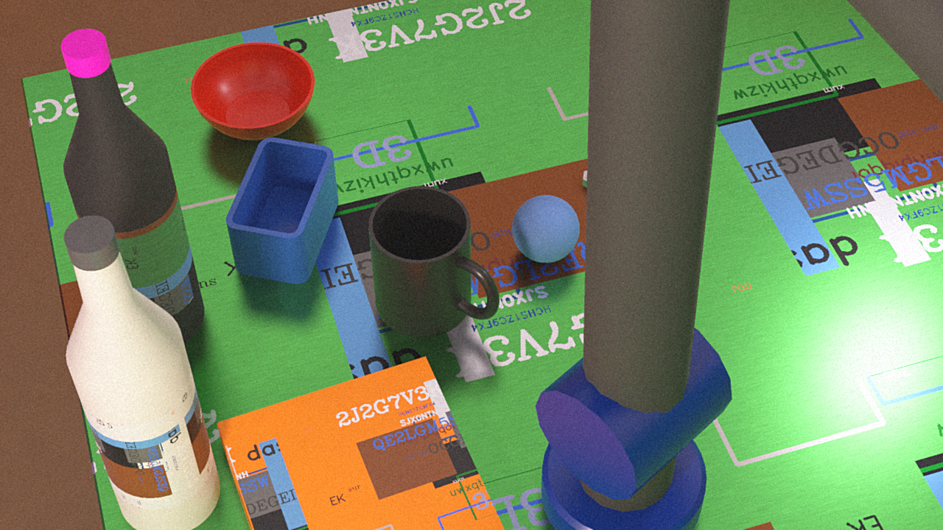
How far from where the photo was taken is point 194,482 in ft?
3.554

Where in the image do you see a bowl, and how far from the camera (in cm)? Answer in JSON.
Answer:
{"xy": [253, 90], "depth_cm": 140.6}

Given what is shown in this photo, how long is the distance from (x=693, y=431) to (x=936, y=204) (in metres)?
0.425

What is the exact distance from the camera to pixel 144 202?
1.092 metres

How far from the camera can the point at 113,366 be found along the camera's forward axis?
962 millimetres

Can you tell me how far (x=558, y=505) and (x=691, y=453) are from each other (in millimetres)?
109

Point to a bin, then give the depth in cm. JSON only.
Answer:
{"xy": [282, 209], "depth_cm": 131.5}

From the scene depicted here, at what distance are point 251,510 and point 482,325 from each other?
0.254 metres

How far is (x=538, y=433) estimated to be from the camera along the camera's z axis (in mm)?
1171

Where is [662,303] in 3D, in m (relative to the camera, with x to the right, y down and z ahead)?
(0.115, 0.023, 0.909)

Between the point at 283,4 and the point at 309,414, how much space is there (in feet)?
4.941

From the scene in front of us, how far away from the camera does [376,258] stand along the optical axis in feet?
3.879

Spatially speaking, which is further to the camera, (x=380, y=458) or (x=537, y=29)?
(x=537, y=29)

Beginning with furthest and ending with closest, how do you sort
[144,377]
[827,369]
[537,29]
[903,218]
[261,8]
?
[261,8] > [537,29] > [903,218] > [827,369] > [144,377]

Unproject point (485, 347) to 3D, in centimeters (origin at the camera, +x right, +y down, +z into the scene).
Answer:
(1.1, 6.7, 122.3)

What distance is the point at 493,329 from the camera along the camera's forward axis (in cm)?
123.5

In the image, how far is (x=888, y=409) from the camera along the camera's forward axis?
46.58 inches

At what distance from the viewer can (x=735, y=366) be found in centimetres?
121.0

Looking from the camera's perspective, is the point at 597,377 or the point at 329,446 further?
the point at 329,446
